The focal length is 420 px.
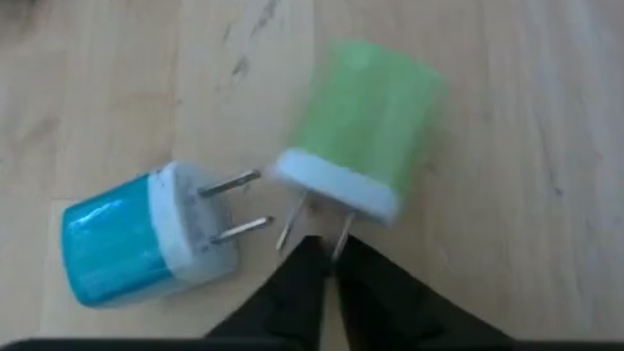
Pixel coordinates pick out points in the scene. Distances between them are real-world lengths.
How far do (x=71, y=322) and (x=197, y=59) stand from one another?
9.3cm

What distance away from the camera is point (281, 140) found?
0.401 feet

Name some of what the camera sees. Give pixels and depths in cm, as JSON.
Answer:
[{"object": "blue plug adapter", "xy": [126, 250], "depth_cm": 9.4}, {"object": "green plug adapter", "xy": [362, 127], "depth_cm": 8.9}]

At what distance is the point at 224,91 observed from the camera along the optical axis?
0.130 meters

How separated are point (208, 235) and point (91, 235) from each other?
0.028m

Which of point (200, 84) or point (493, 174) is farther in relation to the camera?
point (200, 84)

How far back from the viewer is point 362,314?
83mm

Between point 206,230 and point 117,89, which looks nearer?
point 206,230

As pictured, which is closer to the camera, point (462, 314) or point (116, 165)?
point (462, 314)

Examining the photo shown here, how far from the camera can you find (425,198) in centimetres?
11.0

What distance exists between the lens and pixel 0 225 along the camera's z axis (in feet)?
0.460

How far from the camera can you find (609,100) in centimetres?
10.5

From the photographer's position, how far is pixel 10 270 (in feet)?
0.445

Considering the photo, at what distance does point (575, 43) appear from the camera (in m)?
0.109

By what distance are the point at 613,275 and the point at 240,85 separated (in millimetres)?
109

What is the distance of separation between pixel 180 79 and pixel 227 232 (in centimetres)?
5.7

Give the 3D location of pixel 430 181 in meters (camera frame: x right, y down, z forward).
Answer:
(0.031, 0.002, 0.111)

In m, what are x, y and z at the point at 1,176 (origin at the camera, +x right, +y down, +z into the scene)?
(-0.113, 0.000, 0.144)
